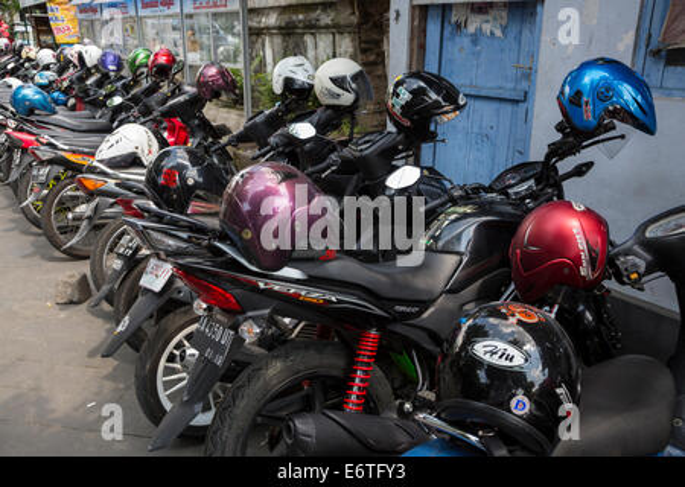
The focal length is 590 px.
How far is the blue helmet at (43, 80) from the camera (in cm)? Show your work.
Edges: (33, 78), (56, 78)
Actual size ~ 36.9 cm
Size in the image = 56 - 33 = 23 px
Depth = focal length * actual size / size in the image = 590 * 36.9 / 23 = 946.6 cm
